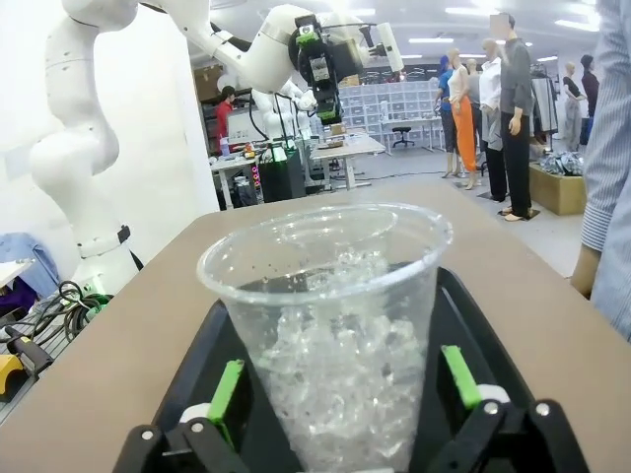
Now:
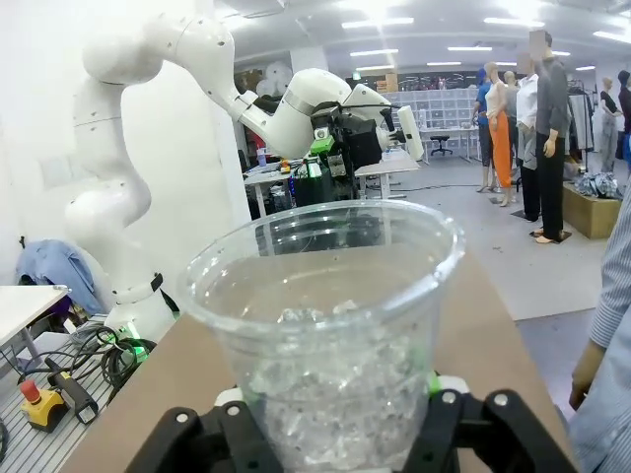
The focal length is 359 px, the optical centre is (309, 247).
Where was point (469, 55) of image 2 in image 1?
[430, 47]
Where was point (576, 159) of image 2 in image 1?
[540, 141]
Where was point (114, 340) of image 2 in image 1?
[79, 297]
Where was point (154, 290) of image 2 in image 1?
[121, 242]
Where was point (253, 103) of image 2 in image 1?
[229, 40]
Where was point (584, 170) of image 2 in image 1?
[549, 151]
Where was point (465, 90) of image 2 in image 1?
[427, 82]
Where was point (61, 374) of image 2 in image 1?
[21, 339]
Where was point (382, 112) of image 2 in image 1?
[361, 30]
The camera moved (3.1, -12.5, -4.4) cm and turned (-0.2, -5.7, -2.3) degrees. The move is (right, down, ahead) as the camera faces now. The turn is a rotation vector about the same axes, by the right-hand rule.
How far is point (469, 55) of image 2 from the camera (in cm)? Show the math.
Match in image 1: (430, 47)
Lens distortion: too large to triangulate
Depth by eye: about 476.9 cm
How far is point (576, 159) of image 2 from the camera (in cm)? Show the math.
Match in image 1: (540, 141)
Lens distortion: too large to triangulate
Depth by eye: about 333.2 cm
